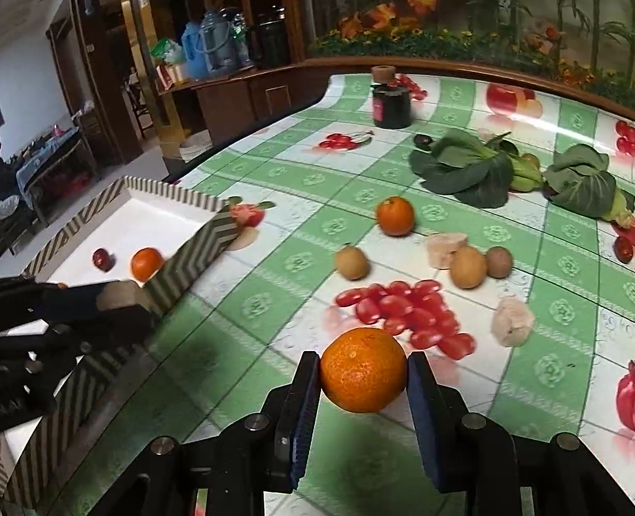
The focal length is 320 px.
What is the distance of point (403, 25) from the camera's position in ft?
3.174

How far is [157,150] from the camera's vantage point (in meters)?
3.187

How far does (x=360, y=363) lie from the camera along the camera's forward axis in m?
0.106

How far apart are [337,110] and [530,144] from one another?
1.094ft

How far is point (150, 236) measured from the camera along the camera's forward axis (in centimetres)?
31.4

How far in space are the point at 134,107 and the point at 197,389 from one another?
15.194 feet

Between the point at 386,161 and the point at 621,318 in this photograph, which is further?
the point at 386,161

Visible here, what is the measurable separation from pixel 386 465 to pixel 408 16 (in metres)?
1.343

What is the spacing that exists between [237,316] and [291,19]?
1438 millimetres

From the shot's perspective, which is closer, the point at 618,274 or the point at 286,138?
the point at 618,274

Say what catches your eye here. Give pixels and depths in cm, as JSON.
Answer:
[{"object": "dark jar", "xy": [391, 103], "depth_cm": 40.5}, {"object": "green checked tablecloth", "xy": [562, 276], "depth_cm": 19.1}, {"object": "red date", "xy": [623, 249], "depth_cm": 18.1}]

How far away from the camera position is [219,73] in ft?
4.469

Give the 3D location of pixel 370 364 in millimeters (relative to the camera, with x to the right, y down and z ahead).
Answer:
(18, 37, 105)

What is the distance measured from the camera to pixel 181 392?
0.182m

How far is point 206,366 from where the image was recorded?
0.638ft

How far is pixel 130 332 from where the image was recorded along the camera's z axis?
132 mm

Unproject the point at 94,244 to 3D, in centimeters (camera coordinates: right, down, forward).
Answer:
(-28.2, -2.2, 32.8)

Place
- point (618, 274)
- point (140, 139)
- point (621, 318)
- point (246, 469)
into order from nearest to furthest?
point (246, 469), point (621, 318), point (618, 274), point (140, 139)
